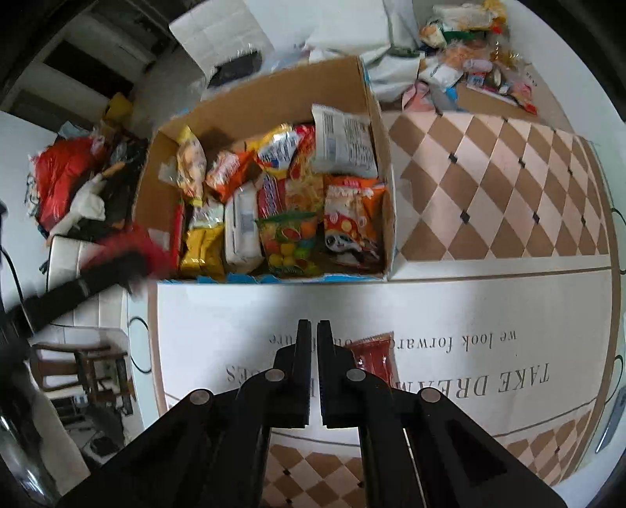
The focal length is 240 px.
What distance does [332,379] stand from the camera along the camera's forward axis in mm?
78

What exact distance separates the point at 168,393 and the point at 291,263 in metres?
0.362

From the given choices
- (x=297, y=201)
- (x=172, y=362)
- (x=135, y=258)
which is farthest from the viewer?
(x=172, y=362)

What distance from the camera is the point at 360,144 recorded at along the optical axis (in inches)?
9.85

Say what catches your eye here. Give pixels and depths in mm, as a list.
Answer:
- flat dark-red sachet (374, 358): 261 mm

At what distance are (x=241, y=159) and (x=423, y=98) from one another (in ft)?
2.307

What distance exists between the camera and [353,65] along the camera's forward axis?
0.676 ft

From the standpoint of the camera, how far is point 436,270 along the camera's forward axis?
25.1cm

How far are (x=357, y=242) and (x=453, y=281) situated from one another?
12.5 centimetres

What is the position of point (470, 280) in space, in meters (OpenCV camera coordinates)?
(0.185, 0.018, 0.236)

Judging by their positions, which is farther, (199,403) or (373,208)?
(373,208)

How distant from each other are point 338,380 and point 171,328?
0.384 meters

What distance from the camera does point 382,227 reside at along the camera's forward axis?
233 millimetres

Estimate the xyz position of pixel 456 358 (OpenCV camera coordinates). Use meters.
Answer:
(0.170, 0.109, 0.231)

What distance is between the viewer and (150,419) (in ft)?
1.222

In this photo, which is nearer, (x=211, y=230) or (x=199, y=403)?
(x=199, y=403)

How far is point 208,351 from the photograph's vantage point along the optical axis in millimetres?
331

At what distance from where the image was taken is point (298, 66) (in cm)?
21.2
